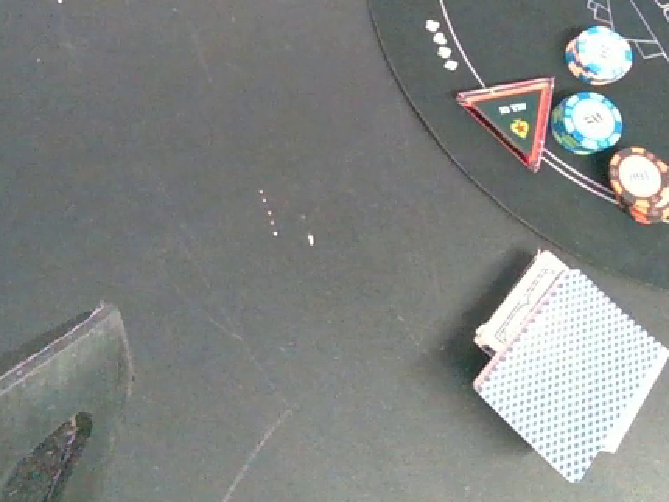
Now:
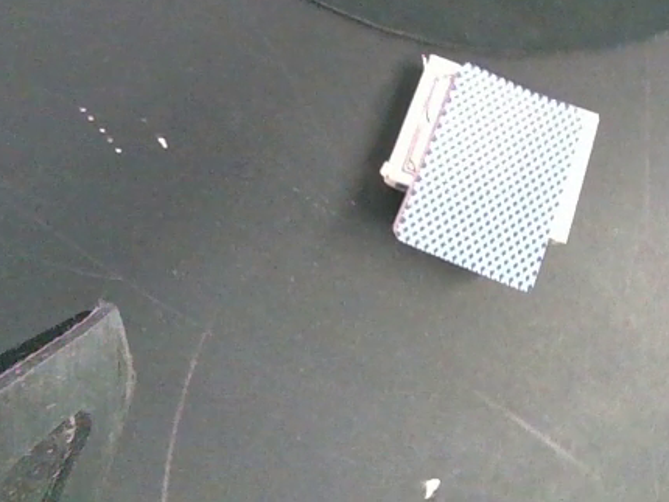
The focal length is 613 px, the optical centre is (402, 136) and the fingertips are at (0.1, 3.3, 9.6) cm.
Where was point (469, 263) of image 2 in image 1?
[530, 438]
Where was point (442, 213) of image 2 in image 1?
[521, 386]
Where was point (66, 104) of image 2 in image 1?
[250, 183]
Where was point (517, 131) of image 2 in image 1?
[601, 339]
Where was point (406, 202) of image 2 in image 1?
[493, 365]
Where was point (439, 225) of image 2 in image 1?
[516, 395]
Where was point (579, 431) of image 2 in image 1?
out of view
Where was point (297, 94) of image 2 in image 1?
[427, 240]
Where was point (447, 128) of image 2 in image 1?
[546, 315]
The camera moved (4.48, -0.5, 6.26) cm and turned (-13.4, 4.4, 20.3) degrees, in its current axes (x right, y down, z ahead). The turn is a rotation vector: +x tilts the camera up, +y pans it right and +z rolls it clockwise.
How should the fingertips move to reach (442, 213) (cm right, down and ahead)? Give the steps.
Match in image 1: (521, 386)
Lens distortion: small
Without the rotation = (521, 386) rotated by (13.4, -4.4, -20.3) degrees = (518, 187)
Disparity in x = 518 − 442 = 76 px
Pixels from centre = 518 − 402 = 116 px
Depth = (focal length × move right − pixels from centre × move ahead) / disparity = (613 × 4.48 − 116 × 6.26) / 76 = (2746.24 − 726.16) / 76 = 2020.08 / 76 = 26.6 cm
Right of the camera = (x − centre x) × depth / focal length = (442 − 402) × 26.6 / 613 = 1.7 cm
Down from the camera = (y − centre y) × depth / focal length = (213 − 136) × 26.6 / 613 = 3.3 cm
From the fingertips = (right, down, depth) − fingertips = (1.7, 3.3, 26.6) − (0.1, 3.3, 9.6) = (1.6, 0.0, 17.0) cm
Between the fingers? no
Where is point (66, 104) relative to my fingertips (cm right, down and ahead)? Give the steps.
Match in image 1: (250, 183)
Lens distortion: small
Without the rotation = (250, 183) rotated by (13.4, -4.4, -20.3) degrees = (201, 101)
Disparity in x = 201 − 66 = 135 px
Pixels from centre = 201 − 402 = -201 px
Depth = (focal length × move right − pixels from centre × move ahead) / disparity = (613 × 4.48 − (-201) × 6.26) / 135 = (2746.24 − (-1258.26)) / 135 = 4004.5 / 135 = 29.7 cm
Right of the camera ≈ -16.5 cm
Down from the camera ≈ -1.6 cm
From the fingertips = (right, down, depth) − fingertips = (-16.5, -1.6, 29.7) − (0.1, 3.3, 9.6) = (-16.6, -4.9, 20.1) cm
Between the fingers? no
